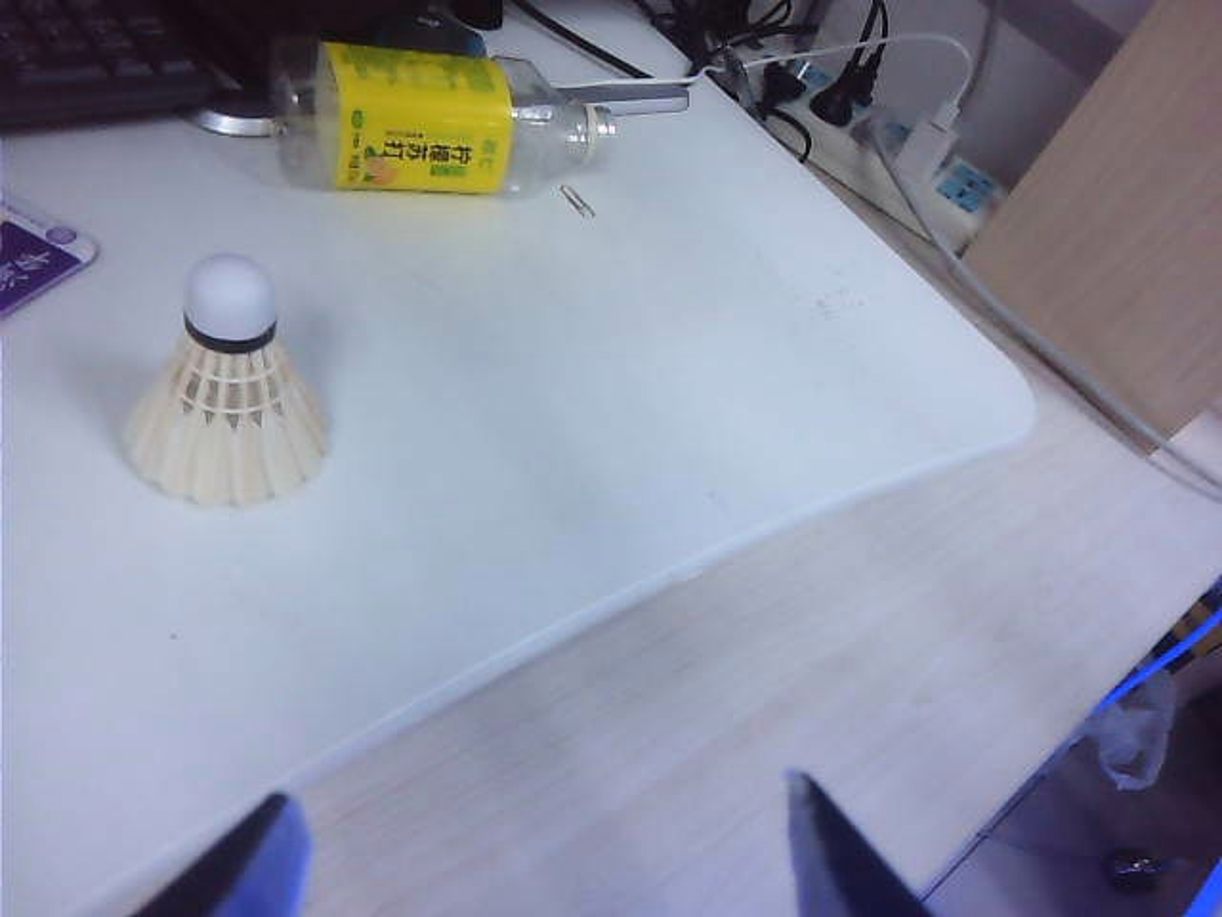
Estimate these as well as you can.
the power strip located at (961, 195) range from camera (cm):
70.4
the tag located at (426, 119) aperture needed (cm):
8.3
camera range to the tag located at (426, 119) (cm):
40.8
